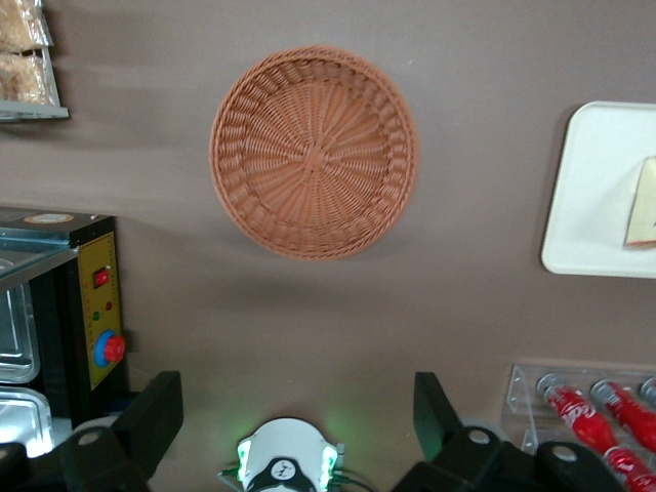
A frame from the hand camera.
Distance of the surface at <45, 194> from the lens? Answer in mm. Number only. 629
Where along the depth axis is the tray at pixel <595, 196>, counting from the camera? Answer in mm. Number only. 621
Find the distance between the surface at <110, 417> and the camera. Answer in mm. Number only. 657
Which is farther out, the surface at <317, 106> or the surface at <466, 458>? surface at <317, 106>
